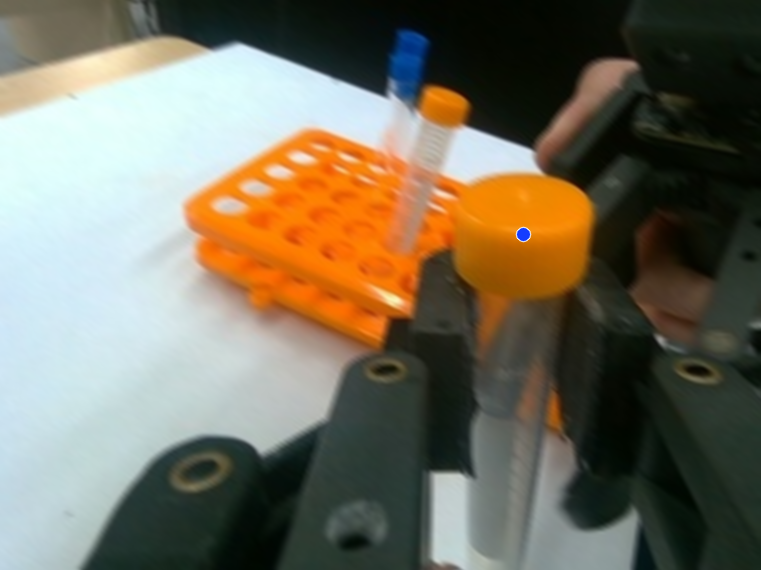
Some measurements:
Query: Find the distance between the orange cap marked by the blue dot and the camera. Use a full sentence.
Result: From the viewpoint of this photo, the orange cap marked by the blue dot is 8.3 centimetres away.
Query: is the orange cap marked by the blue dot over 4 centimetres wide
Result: no
